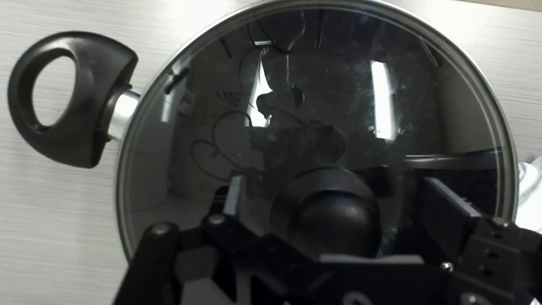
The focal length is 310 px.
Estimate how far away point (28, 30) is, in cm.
27.7
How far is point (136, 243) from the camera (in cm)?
19.2
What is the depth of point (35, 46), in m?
0.175
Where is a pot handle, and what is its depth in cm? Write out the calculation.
Position in the image: (70, 141)
Opposite edges: (41, 153), (90, 33)
Span in the image = √((90 - 41)² + (153 - 33)²) = 130 px
Physical span ≈ 7.6 cm
Distance = focal length · physical span / span in the image = 310 · 7.6 / 130 = 18.1 cm
